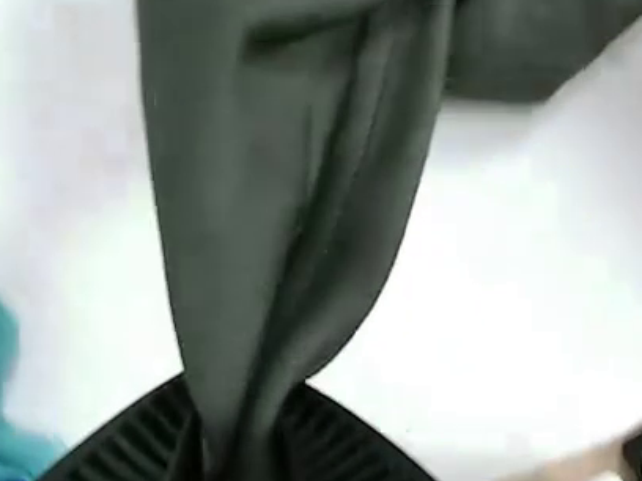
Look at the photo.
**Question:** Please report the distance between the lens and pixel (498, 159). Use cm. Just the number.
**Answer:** 22.2

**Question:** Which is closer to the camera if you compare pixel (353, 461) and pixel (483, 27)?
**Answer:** pixel (353, 461)

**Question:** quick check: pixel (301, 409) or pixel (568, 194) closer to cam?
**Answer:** pixel (301, 409)

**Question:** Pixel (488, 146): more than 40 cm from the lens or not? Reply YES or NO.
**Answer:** NO.

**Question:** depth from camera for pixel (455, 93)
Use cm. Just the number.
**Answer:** 21.8

